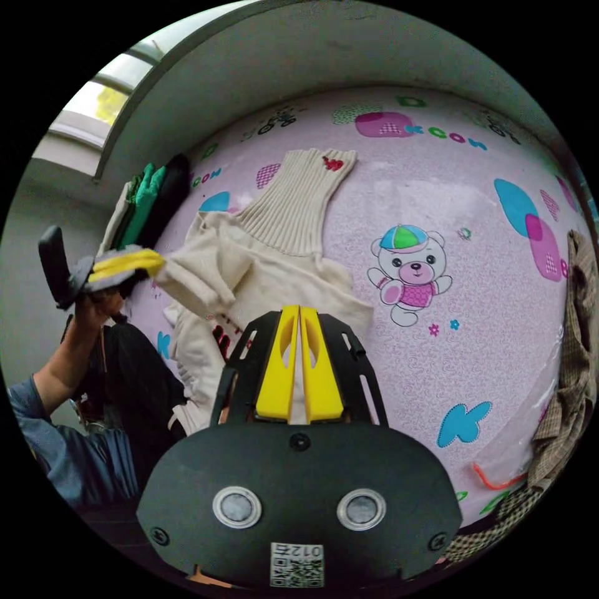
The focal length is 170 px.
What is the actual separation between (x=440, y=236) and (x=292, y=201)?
22.5 cm

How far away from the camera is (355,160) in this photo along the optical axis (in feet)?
0.719

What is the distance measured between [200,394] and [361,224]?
1.262 ft

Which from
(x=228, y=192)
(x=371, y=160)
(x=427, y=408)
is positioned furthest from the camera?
(x=228, y=192)

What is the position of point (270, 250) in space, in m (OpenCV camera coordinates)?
(-0.046, -0.083, 0.261)

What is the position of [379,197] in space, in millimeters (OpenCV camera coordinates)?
(113, -154, 210)

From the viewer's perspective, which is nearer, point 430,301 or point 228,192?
point 430,301

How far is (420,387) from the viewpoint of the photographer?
17.1cm

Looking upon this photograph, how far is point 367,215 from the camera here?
215 millimetres

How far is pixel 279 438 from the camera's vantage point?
4.4 cm

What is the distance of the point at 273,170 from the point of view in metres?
0.289

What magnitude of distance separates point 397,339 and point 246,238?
0.274 meters

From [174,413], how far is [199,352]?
17.5 centimetres

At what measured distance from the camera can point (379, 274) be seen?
204mm

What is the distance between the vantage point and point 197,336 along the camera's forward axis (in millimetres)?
259

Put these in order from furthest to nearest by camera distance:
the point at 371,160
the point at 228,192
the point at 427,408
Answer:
the point at 228,192 > the point at 371,160 > the point at 427,408

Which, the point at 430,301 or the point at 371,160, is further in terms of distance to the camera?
the point at 371,160

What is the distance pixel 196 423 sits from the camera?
26.2 centimetres

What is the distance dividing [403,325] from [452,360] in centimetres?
8.2

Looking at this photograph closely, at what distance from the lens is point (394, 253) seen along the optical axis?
0.199 metres

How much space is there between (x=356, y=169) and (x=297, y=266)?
19.1cm

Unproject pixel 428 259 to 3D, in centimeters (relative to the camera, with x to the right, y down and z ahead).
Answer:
(16.1, -5.7, 18.1)

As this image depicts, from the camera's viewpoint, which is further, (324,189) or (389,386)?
(324,189)
